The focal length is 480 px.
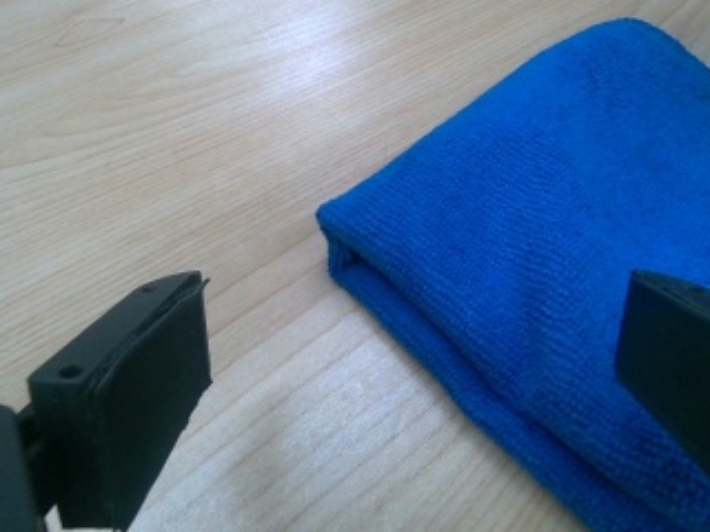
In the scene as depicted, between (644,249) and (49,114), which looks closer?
(644,249)

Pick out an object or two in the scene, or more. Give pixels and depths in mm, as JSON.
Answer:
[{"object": "cloth", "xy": [600, 275], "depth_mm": 125}]

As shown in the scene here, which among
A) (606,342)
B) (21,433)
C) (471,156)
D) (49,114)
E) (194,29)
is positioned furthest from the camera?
(194,29)

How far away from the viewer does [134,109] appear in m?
0.190

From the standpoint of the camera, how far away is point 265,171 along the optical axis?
0.174 metres

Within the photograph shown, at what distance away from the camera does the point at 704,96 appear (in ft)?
0.546

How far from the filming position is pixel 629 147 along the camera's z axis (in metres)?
0.156

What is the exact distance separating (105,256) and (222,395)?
0.063 m

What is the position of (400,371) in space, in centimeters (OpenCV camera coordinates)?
(1.3, 3.0, 13.5)

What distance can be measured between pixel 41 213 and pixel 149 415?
12.5 centimetres

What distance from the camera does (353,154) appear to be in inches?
7.00

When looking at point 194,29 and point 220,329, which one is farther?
point 194,29

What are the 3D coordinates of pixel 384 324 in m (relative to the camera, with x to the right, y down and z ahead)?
(0.009, 0.017, 0.140)

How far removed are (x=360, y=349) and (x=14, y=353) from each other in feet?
0.325

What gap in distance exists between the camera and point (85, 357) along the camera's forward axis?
0.064 metres

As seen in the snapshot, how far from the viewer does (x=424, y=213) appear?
0.132 metres

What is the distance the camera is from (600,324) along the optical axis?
0.386 ft

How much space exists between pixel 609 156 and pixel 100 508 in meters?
0.160
